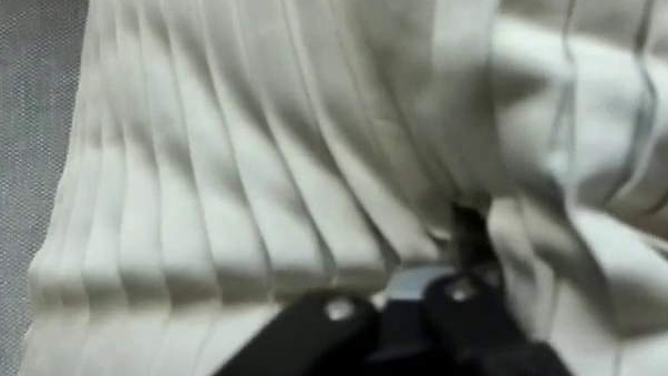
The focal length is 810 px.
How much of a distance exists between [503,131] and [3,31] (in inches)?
10.48

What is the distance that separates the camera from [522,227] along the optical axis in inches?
4.98

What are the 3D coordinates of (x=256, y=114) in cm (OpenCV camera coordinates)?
(-1.3, -1.3, 14.6)

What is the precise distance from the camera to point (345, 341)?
111 millimetres

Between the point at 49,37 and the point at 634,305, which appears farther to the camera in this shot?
the point at 49,37

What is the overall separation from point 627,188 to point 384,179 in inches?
1.58

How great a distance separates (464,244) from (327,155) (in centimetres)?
2.9

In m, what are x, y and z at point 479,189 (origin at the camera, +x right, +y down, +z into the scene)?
(0.024, 0.000, 0.132)

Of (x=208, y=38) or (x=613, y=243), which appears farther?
(x=208, y=38)

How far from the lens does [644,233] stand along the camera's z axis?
0.128 metres

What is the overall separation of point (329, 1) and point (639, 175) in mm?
58

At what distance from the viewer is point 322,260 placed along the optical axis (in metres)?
0.140

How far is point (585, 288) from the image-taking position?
12.0 centimetres

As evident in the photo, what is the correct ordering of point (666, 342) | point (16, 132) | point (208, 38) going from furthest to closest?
point (16, 132) → point (208, 38) → point (666, 342)

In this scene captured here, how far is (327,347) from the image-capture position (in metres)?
0.110

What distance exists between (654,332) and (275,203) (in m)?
0.066

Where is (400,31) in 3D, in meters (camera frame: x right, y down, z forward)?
(0.011, -0.025, 0.127)

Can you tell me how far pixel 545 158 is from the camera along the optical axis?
0.120 meters

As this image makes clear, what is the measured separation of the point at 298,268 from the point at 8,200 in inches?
8.47

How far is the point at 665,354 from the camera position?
11.5cm

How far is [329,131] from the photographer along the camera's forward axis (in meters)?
0.140

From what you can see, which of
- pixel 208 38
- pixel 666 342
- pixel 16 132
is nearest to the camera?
pixel 666 342
